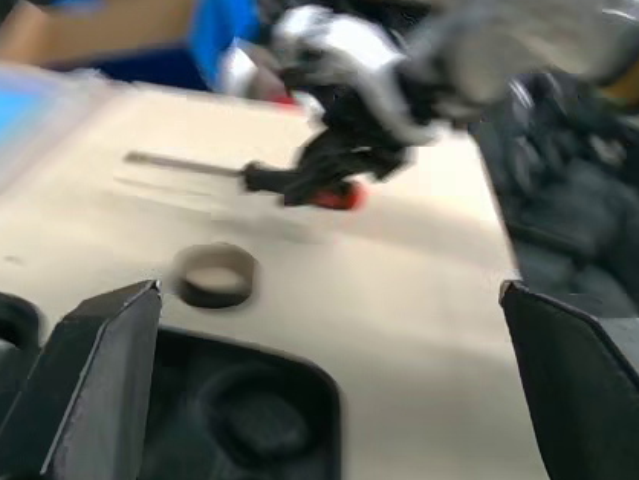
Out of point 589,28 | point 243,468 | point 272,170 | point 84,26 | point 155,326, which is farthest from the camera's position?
point 84,26

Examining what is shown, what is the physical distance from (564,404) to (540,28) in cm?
27.7

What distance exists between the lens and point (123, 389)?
0.079 meters

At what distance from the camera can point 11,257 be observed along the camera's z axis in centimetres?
38.5

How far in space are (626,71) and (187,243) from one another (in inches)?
11.32

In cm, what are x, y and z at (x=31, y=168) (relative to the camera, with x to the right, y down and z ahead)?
(-24.2, -6.0, 49.7)

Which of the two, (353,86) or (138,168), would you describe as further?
(138,168)

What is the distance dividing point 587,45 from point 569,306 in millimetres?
274

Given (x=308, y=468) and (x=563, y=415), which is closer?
(x=563, y=415)

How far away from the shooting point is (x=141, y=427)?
8.7 centimetres

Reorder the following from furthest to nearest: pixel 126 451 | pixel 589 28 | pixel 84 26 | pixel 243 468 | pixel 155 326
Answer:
pixel 84 26 → pixel 589 28 → pixel 243 468 → pixel 155 326 → pixel 126 451

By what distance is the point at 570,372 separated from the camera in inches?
3.24

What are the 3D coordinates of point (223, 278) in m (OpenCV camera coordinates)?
(-0.063, 0.026, 0.393)

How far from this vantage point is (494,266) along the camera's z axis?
458mm

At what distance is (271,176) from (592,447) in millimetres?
381

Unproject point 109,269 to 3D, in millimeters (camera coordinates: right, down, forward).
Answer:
(-138, 20, 388)

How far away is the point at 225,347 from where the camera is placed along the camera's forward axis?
0.298 m

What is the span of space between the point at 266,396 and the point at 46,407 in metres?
0.227

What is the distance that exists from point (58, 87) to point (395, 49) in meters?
0.454

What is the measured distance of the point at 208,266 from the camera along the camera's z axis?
0.403 meters

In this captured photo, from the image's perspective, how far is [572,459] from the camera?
81 mm

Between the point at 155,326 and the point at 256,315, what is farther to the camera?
the point at 256,315

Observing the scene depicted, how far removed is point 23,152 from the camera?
0.515m
